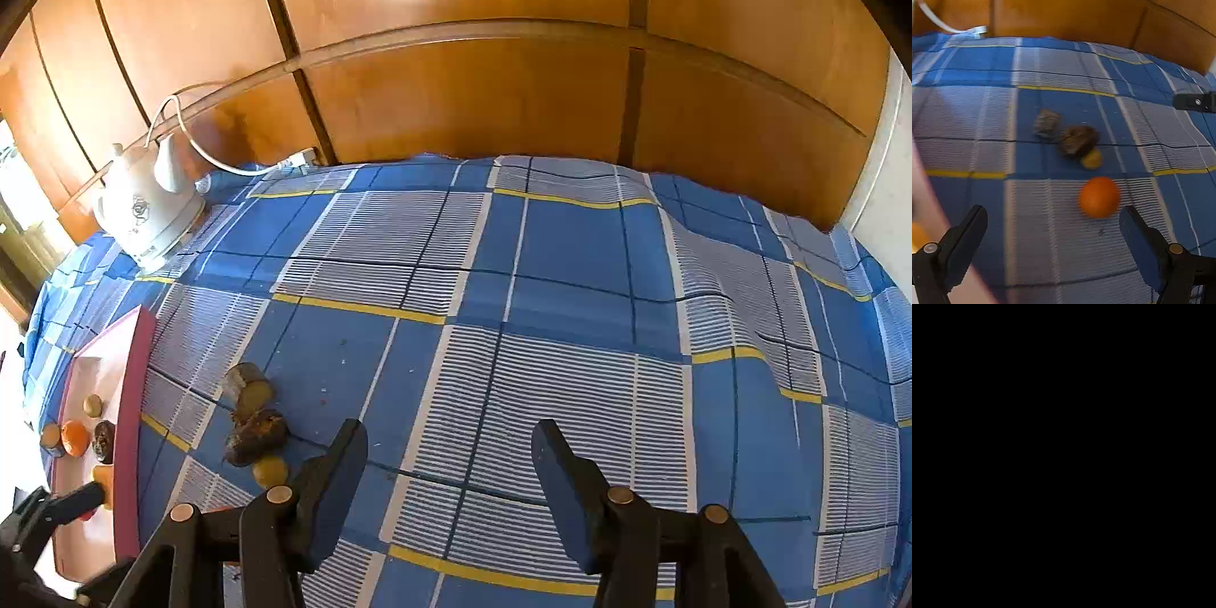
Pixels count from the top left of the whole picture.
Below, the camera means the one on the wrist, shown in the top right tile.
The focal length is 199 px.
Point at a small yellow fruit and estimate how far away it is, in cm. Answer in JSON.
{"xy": [1092, 159], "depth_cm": 21.2}
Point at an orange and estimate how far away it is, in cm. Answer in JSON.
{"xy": [1099, 197], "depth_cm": 16.8}
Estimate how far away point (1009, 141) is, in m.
0.229
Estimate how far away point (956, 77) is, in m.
0.285
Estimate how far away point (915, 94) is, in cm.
24.9
